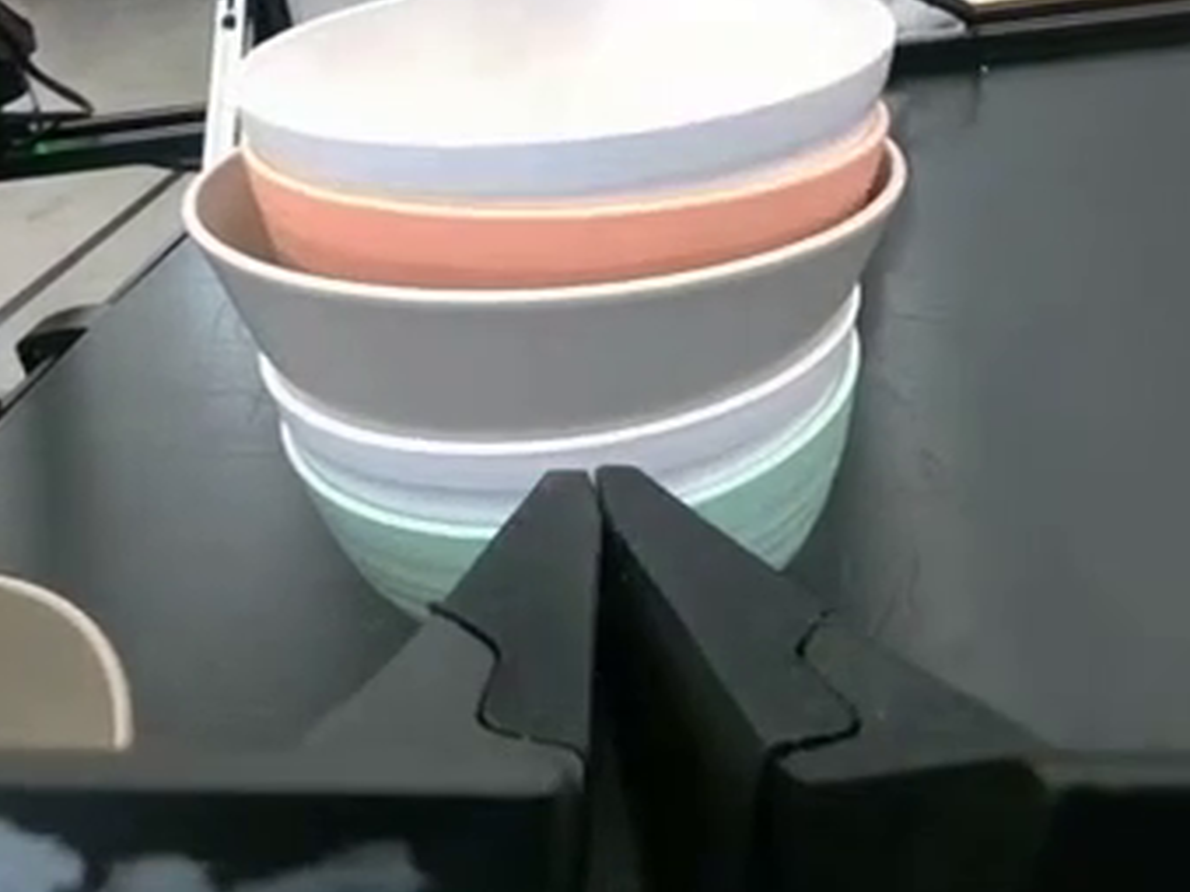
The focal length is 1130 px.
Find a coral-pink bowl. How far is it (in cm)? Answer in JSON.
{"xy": [351, 239], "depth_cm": 21.6}
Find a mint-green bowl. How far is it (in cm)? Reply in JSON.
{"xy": [764, 501], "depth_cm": 23.4}
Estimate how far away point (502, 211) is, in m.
0.202
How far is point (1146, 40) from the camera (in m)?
0.639
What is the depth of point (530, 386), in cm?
21.0
